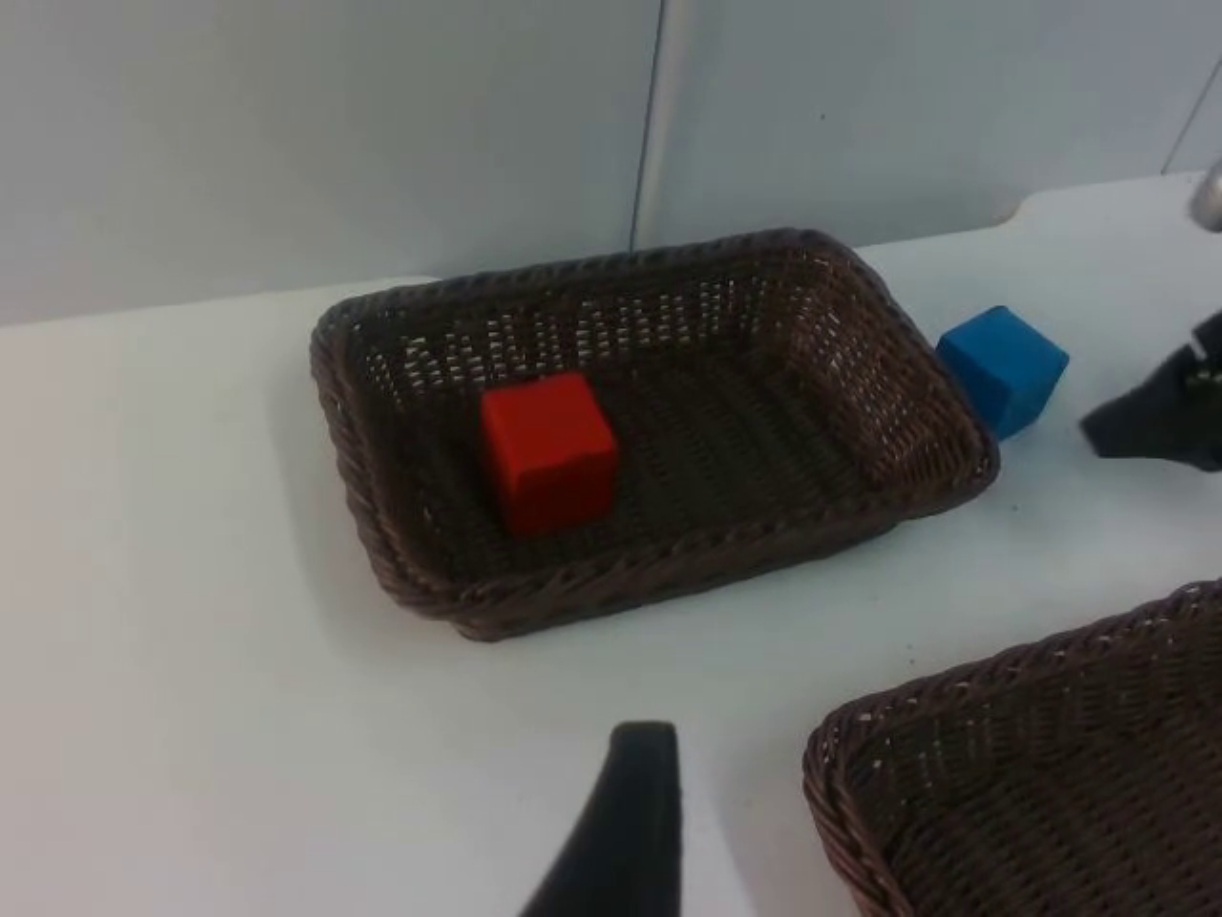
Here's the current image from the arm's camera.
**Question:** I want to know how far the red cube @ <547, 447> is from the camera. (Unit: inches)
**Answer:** That's 20.4 in.

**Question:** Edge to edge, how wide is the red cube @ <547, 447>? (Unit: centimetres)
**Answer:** 5.6 cm or so.

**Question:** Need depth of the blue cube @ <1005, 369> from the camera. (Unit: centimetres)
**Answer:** 61.0 cm or so.

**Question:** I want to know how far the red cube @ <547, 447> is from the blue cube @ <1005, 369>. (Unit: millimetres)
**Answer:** About 254 mm.

